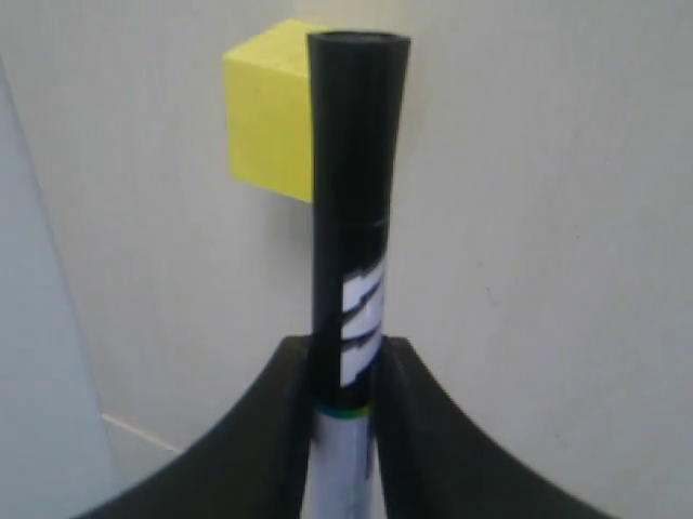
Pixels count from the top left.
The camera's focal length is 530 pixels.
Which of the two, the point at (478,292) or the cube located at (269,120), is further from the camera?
the point at (478,292)
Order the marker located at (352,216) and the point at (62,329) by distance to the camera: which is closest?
the marker located at (352,216)
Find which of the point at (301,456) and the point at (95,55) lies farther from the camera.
the point at (95,55)
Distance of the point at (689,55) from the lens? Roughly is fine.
8 inches
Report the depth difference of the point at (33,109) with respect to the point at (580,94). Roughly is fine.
6 inches
